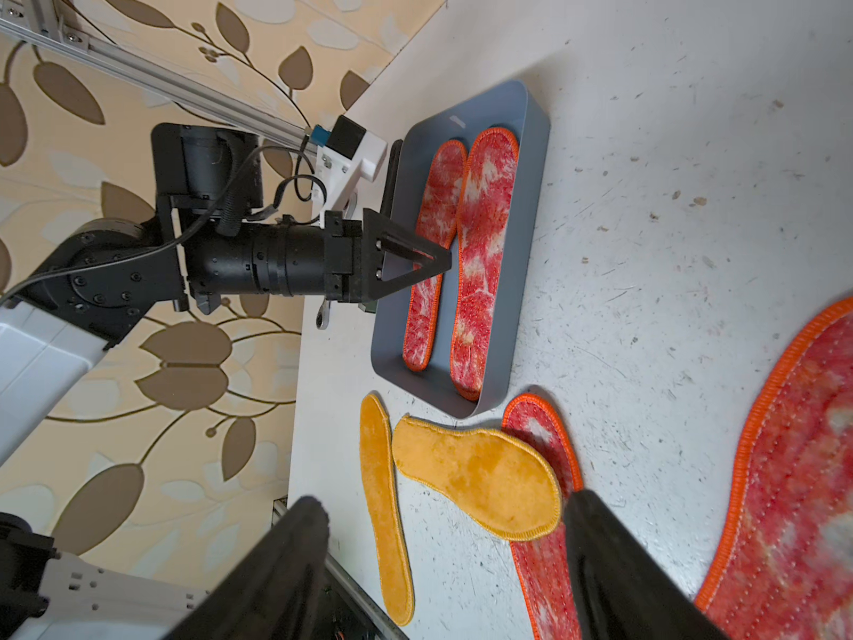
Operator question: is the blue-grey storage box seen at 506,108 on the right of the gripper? Yes
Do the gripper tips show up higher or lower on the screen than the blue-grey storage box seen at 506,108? The gripper tips are lower in the picture.
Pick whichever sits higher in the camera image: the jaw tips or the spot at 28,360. The spot at 28,360 is higher in the camera image.
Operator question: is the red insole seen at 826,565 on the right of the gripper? Yes
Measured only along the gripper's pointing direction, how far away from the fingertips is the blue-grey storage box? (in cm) The forward offset of the blue-grey storage box from the gripper's fingertips along the approach axis is 29.7 cm.
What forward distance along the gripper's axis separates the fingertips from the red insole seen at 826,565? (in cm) The along-axis distance from the fingertips to the red insole seen at 826,565 works out to 3.4 cm.
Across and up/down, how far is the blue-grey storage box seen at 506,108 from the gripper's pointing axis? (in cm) The in-plane displacement from the gripper axis to the blue-grey storage box seen at 506,108 amounts to 5.7 cm right and 9.8 cm up.
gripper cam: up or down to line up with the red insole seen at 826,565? To point right at the red insole seen at 826,565, the image-frame shift for the gripper is down.
